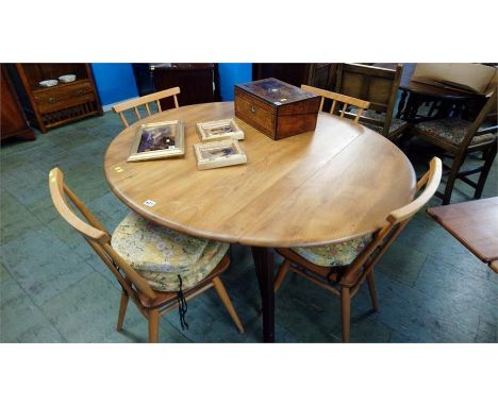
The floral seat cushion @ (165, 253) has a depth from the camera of 1.23 meters.
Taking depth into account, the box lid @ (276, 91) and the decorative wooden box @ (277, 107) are 0.14 meters apart.
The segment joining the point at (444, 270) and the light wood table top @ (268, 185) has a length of 1.12 meters.
